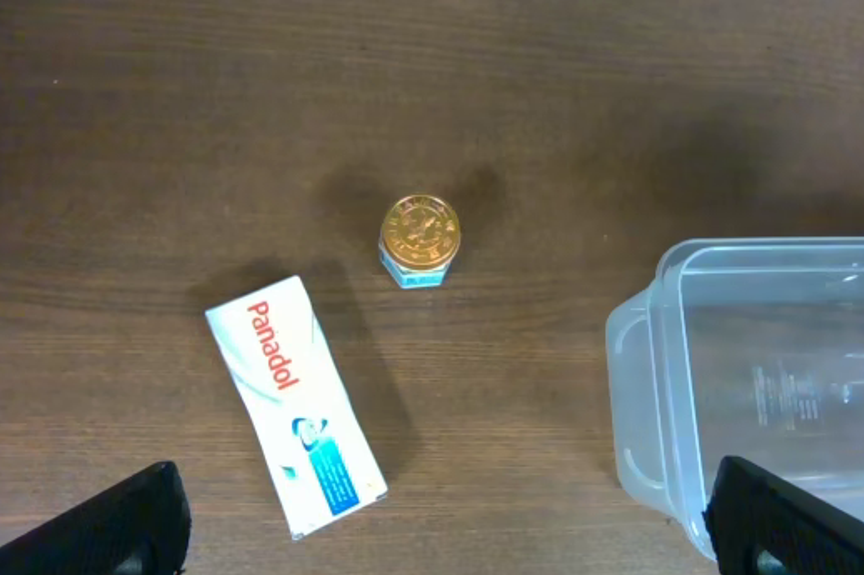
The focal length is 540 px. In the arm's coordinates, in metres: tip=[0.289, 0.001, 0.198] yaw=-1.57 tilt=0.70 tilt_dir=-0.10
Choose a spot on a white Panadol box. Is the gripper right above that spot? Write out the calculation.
White Panadol box: at (294, 405)
Going straight down, the gripper lands at: (419, 448)
Gap right in the picture ≈ -0.062 m
Gap up in the picture ≈ 0.021 m
Picture right, in the arm's axes = (cos(yaw), sin(yaw)) = (cos(-1.57), sin(-1.57)) = (0.001, -1.000)
Picture up, in the arm's axes = (-sin(yaw), cos(yaw)) = (1.000, 0.001)
Move = gap right · picture right + gap up · picture up = -0.062 · (0.001, -1.000) + 0.021 · (1.000, 0.001) = (0.021, 0.062) m
Target = tip + move = (0.289, 0.001) + (0.021, 0.062) = (0.310, 0.063) m
Distance to move = √(0.021² + 0.062²) = 0.065 m
Lined up (within 0.02 m)? 0.065 ≥ 0.02, so no
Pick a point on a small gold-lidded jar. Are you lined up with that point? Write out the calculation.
Small gold-lidded jar: at (421, 239)
Going straight down, the gripper lands at: (419, 448)
Gap right in the picture ≈ -0.003 m
Gap up in the picture ≈ 0.103 m
Picture right, in the arm's axes = (cos(yaw), sin(yaw)) = (cos(-1.57), sin(-1.57)) = (0.001, -1.000)
Picture up, in the arm's axes = (-sin(yaw), cos(yaw)) = (1.000, 0.001)
Move = gap right · picture right + gap up · picture up = -0.003 · (0.001, -1.000) + 0.103 · (1.000, 0.001) = (0.103, 0.003) m
Target = tip + move = (0.289, 0.001) + (0.103, 0.003) = (0.392, 0.004) m
Distance to move = √(0.103² + 0.003²) = 0.103 m
Lined up (within 0.02 m)? 0.103 ≥ 0.02, so no
